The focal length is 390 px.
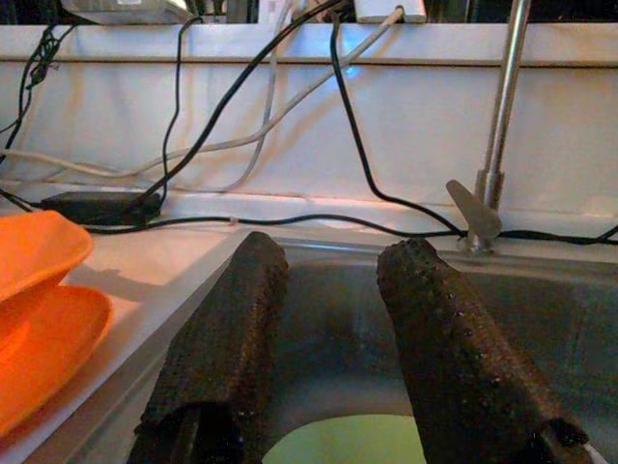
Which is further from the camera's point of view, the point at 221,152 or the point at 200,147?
the point at 221,152

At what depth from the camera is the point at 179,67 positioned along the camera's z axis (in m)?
0.456

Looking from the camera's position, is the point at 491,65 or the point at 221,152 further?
the point at 221,152

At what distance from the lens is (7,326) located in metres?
0.206

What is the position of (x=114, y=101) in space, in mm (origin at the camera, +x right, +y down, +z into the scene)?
(-259, -167, 513)

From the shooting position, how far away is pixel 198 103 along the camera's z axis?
493mm

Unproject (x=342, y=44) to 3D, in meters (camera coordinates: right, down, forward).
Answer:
(0.037, -0.197, 0.418)

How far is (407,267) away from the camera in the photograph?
0.088 metres

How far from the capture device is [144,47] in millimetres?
473

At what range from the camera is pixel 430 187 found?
18.80 inches

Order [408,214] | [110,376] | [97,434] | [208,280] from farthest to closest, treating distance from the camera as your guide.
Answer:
[408,214], [208,280], [110,376], [97,434]

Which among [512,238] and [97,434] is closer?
[97,434]

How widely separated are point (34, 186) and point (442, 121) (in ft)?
1.857

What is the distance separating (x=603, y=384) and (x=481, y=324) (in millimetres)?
456

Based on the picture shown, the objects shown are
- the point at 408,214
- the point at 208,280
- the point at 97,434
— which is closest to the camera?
the point at 97,434

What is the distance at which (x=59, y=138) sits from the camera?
543 mm

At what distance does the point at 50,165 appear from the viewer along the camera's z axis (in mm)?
552

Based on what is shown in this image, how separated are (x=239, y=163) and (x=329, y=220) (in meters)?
0.139

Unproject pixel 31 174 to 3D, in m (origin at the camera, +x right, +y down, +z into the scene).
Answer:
(-0.403, -0.075, 0.558)

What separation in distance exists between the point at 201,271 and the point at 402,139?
0.910ft

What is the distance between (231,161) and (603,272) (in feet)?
1.444

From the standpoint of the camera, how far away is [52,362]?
0.730ft

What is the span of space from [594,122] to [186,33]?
0.480 meters
